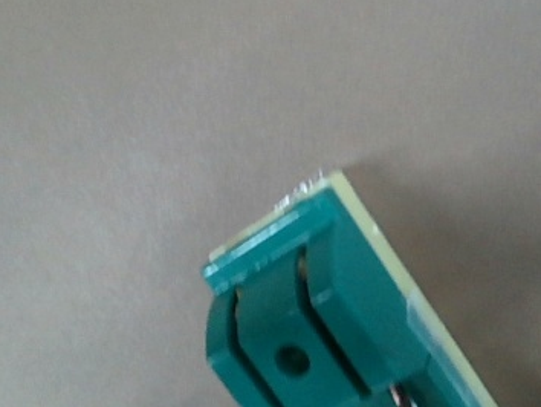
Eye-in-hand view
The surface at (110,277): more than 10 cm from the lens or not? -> yep
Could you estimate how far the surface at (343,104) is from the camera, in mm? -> 166 mm
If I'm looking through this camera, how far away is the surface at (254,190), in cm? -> 18.0 cm
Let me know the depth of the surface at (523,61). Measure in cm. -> 14.8 cm
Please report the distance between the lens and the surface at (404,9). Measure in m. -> 0.156 m
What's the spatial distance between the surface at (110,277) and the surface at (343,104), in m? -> 0.098 m
